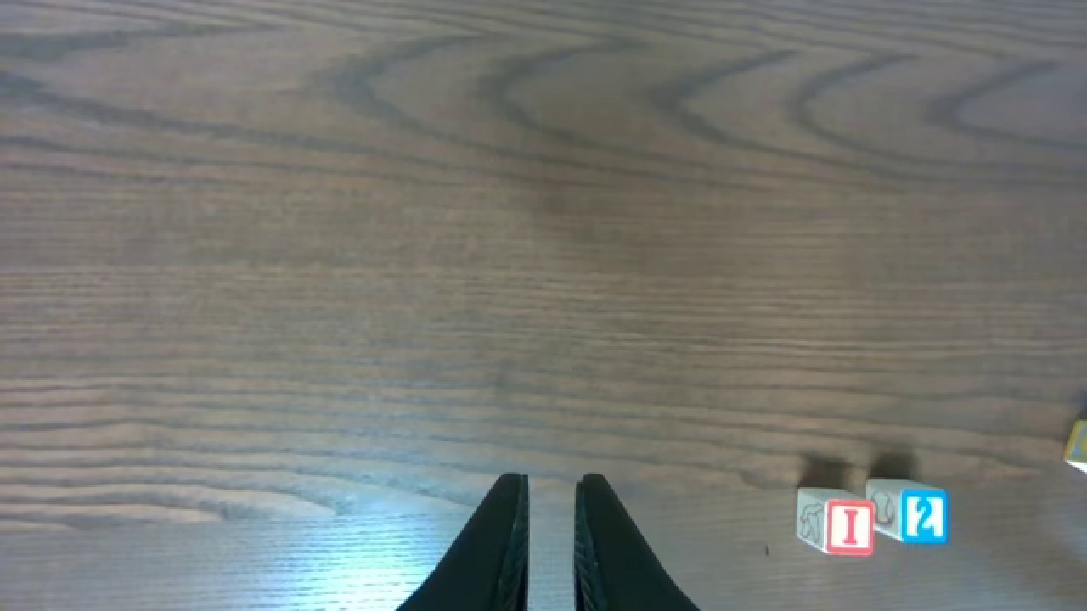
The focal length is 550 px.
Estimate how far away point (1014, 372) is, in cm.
36.5
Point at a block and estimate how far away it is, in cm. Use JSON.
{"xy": [836, 515], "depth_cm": 31.0}
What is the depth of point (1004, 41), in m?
0.387
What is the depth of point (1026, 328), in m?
0.369
